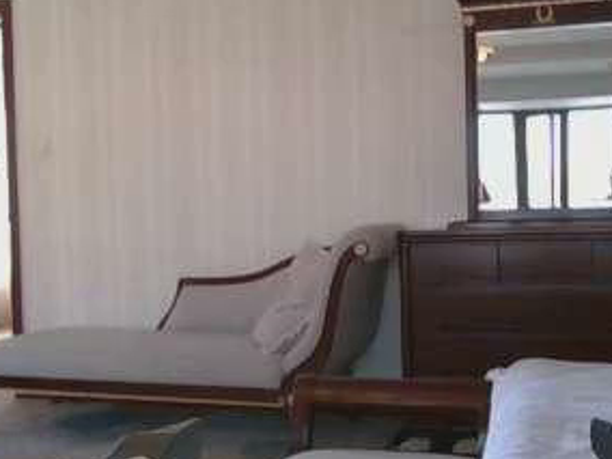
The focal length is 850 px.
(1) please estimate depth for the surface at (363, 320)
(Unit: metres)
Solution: around 3.509 metres
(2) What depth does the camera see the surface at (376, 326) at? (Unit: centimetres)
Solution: around 381.7 centimetres
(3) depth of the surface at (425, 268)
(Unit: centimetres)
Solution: around 335.1 centimetres
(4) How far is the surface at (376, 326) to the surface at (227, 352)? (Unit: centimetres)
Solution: around 73.2 centimetres
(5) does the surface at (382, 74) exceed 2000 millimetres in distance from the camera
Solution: yes
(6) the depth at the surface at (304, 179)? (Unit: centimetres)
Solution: around 398.4 centimetres
